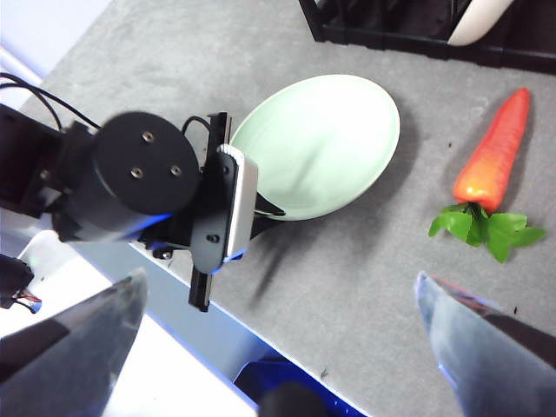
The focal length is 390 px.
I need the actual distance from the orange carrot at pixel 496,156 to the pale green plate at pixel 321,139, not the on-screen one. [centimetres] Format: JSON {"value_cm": 18.4}
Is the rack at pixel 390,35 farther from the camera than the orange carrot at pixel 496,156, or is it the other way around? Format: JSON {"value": "rack"}
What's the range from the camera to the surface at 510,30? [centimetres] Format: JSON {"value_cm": 39.4}
